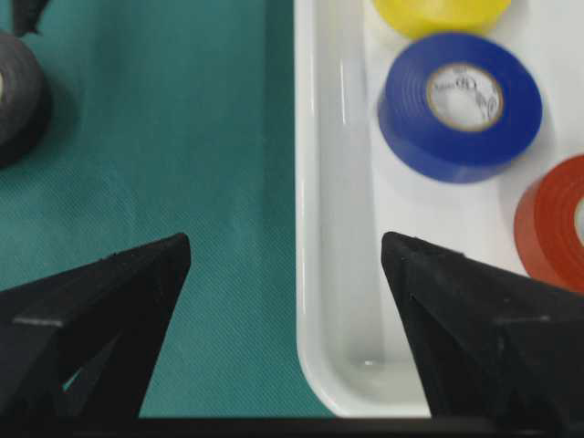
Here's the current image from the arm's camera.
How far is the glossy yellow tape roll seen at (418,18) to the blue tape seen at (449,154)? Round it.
Estimated: 0.08 m.
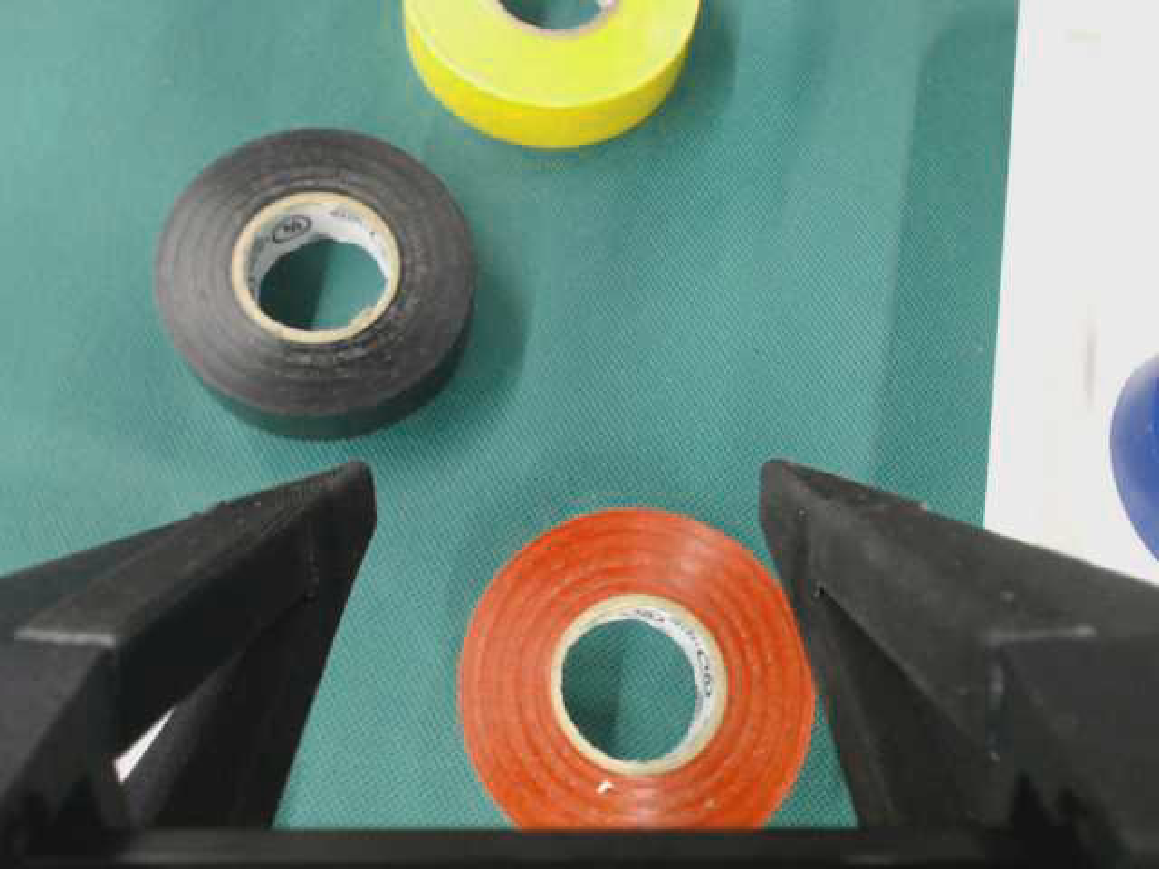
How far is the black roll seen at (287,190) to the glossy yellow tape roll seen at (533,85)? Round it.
Estimated: 0.06 m.
